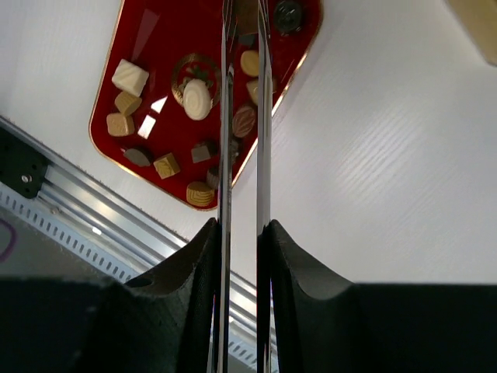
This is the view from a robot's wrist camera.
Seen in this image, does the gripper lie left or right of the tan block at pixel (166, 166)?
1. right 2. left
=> 1
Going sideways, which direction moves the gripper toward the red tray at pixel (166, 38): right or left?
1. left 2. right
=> 1
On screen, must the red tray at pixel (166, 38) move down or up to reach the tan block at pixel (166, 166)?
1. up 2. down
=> 2
